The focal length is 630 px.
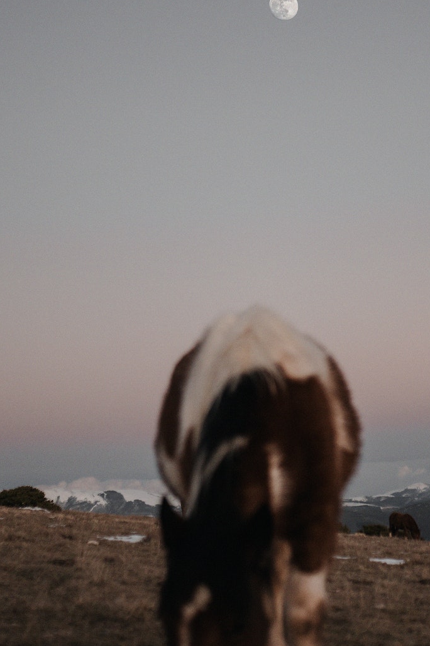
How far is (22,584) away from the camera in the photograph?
8491mm

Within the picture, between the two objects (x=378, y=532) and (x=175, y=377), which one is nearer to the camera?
(x=175, y=377)

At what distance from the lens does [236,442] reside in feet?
12.5

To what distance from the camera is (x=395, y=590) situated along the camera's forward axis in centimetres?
971

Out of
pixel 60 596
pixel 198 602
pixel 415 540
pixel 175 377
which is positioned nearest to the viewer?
pixel 198 602

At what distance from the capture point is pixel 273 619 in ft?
14.9

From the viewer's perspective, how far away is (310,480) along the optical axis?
4.07m

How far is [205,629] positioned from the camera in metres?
3.28

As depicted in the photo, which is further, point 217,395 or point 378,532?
point 378,532

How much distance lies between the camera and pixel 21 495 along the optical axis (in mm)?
30834

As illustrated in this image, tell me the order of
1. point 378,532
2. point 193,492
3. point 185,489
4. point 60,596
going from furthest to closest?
point 378,532 → point 60,596 → point 185,489 → point 193,492

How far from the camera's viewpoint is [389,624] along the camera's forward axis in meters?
7.30

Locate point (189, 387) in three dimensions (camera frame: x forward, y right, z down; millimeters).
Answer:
(4683, -168, 481)

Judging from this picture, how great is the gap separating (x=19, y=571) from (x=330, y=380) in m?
6.47

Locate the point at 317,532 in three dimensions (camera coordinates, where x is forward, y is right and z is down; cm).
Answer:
(415, 68, 137)

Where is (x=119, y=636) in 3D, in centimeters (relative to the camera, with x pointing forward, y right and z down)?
(632, -86, 297)

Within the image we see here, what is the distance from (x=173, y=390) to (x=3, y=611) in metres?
3.08

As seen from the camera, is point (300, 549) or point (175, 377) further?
point (175, 377)

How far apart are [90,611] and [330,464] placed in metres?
4.31

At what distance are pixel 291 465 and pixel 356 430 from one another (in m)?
1.88

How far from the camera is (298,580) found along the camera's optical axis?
171 inches

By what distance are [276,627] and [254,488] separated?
1588 millimetres

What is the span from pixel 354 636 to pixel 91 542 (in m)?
7.83
